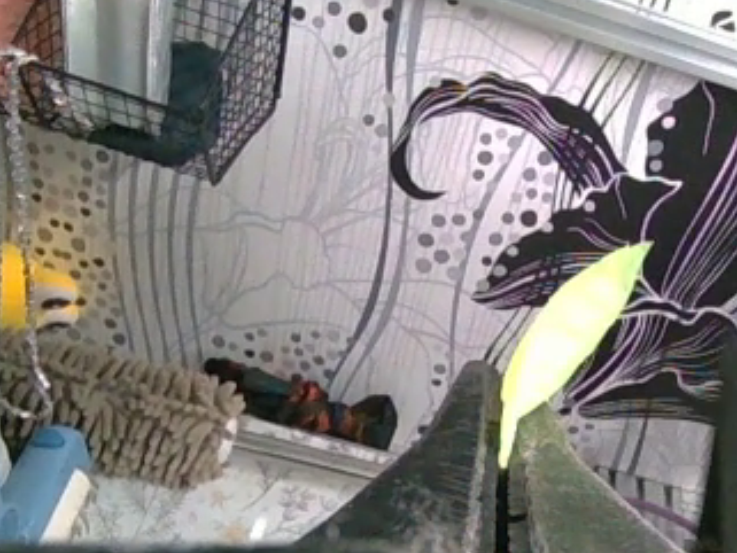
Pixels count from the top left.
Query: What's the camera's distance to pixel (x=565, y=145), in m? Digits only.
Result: 0.707
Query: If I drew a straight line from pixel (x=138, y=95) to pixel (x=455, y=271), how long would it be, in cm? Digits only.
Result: 32.7
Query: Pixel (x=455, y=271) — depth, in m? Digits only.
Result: 0.806
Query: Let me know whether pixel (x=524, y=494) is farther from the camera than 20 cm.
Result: no
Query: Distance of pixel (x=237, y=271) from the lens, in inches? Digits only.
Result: 34.4
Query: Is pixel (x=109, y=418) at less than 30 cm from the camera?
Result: no
